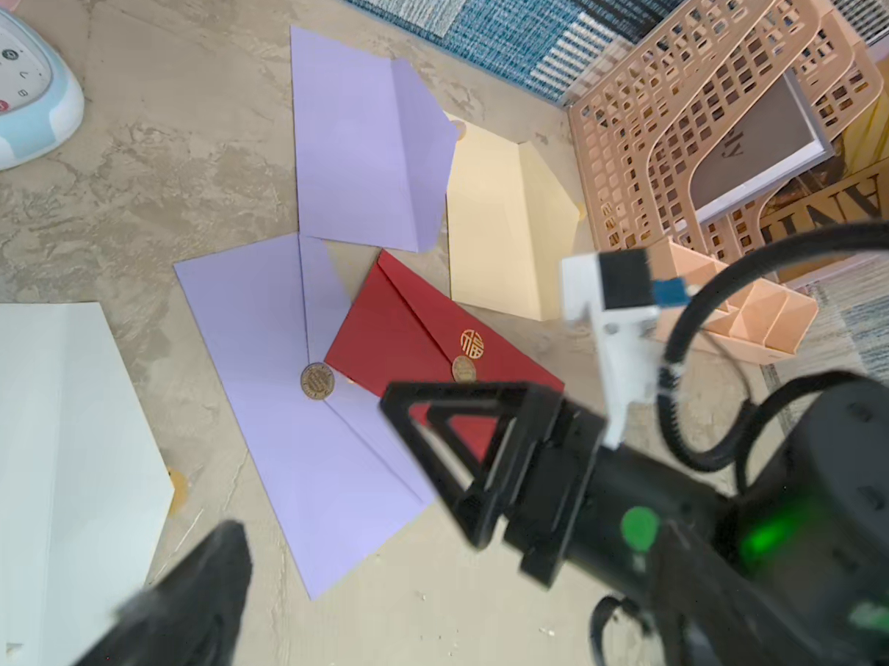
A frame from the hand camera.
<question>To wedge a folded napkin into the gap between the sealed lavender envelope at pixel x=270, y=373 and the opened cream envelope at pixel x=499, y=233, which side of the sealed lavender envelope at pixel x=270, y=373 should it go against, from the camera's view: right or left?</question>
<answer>right</answer>
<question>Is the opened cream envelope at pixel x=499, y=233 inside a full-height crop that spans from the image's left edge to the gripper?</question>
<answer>no</answer>
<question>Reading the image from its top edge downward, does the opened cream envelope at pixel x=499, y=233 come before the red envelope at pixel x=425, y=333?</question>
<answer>yes</answer>
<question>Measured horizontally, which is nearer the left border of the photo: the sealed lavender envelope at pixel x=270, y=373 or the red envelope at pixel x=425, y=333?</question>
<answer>the sealed lavender envelope</answer>
